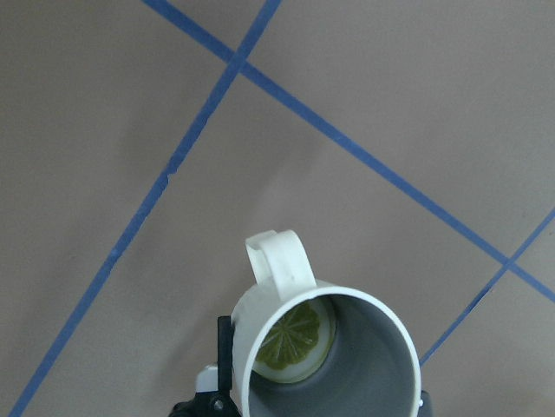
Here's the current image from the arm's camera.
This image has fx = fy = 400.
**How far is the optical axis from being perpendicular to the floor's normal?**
Around 61°

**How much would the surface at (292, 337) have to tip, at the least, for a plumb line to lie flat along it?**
Around 68°

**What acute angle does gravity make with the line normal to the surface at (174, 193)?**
Around 0°

